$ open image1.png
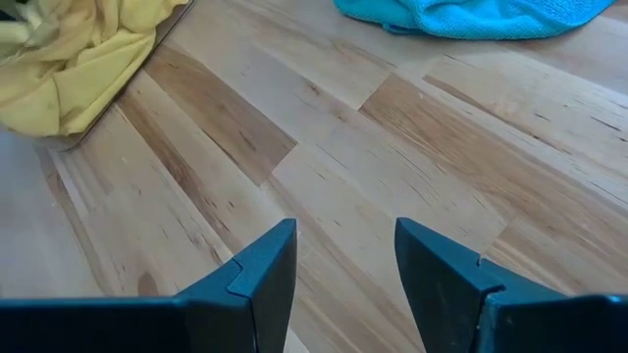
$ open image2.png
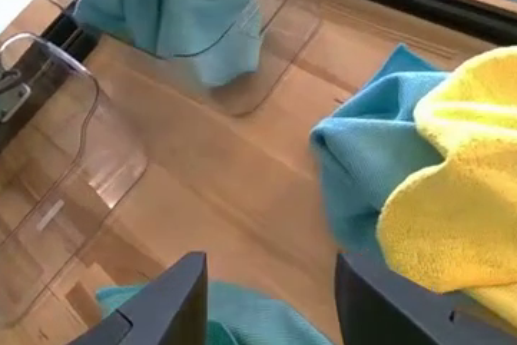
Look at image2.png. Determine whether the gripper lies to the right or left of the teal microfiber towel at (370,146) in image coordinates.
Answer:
left
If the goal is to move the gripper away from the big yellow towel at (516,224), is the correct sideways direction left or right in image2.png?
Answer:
left
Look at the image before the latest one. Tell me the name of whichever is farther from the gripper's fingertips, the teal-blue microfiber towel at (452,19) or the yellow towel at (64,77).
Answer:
yellow towel
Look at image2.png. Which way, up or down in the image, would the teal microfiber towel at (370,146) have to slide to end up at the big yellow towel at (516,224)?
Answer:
down
